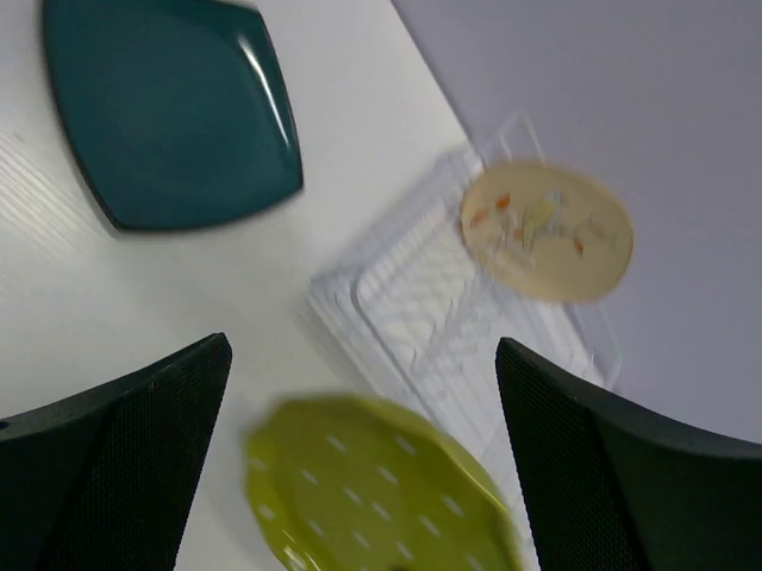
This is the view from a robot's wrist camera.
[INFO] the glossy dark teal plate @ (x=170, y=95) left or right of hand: left
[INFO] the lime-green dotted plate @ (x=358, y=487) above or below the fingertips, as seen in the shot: below
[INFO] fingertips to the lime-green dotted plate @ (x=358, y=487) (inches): 7.3
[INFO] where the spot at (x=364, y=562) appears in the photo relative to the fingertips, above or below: below
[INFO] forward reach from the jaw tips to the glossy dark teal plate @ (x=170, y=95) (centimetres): 27.4
